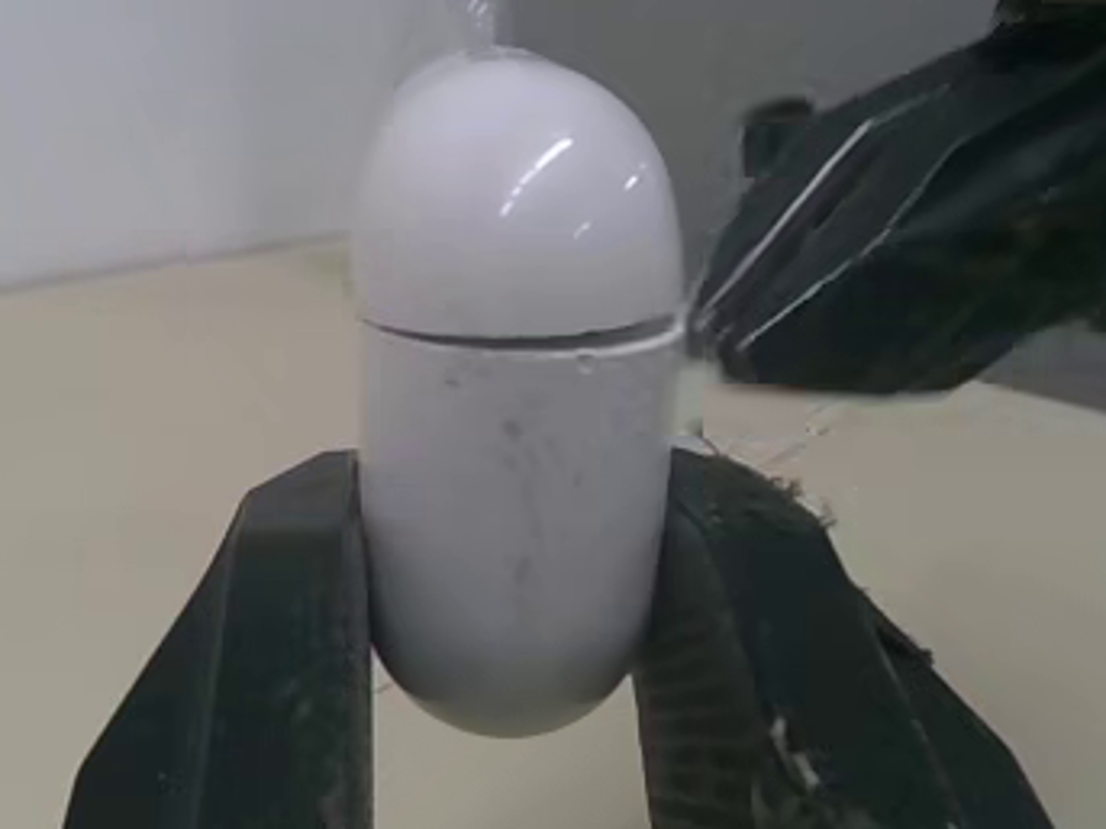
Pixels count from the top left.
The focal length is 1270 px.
Side to side, the width of the case @ (511, 401) is about 0.8 in.
The length of the case @ (511, 401) is about 1.8 in.
